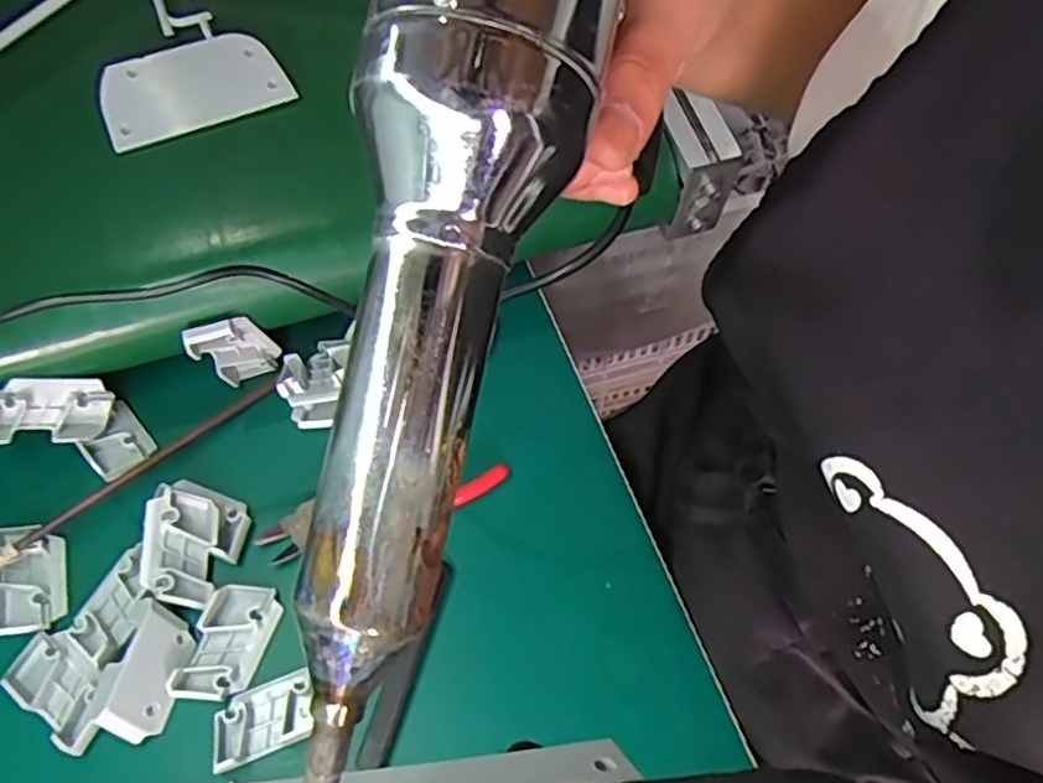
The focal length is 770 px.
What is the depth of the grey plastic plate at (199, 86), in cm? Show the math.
Edge pixels: (102, 116), (278, 63)
True size ~ 11.8 cm
Size in pixels = sqrt((278 - 102)**2 + (116 - 63)**2) = 184 px
Depth = focal length * true size / size in pixels = 770 * 11.8 / 184 = 49.4 cm
